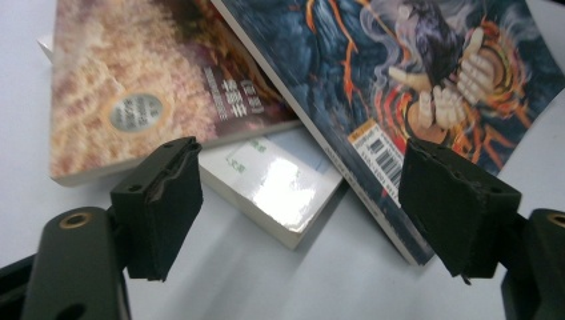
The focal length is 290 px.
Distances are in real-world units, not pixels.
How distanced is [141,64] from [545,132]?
25.6 centimetres

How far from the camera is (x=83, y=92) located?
138 mm

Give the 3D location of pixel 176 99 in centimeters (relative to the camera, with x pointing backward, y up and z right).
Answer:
(-14.2, 3.0, -5.2)

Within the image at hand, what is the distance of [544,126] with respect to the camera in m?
0.196

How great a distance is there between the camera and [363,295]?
12.2cm

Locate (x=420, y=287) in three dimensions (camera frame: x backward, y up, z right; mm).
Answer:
(-126, -56, 61)

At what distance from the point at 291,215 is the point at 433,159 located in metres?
0.060

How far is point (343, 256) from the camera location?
130 mm

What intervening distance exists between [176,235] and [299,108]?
0.248ft

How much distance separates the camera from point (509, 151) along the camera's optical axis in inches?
6.67

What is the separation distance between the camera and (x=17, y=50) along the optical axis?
0.184m

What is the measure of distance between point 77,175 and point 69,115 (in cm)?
3.2

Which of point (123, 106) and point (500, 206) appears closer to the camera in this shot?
point (500, 206)

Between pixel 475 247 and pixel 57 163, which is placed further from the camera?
pixel 57 163

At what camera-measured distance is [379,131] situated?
13.8cm

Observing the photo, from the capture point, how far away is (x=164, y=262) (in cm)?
7.2

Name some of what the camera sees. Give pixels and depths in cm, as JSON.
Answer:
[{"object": "pale book", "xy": [279, 191], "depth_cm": 12.6}, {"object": "tan-covered magazine", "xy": [153, 94], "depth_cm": 14.2}, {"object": "blue magazine", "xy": [413, 74], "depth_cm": 15.5}]
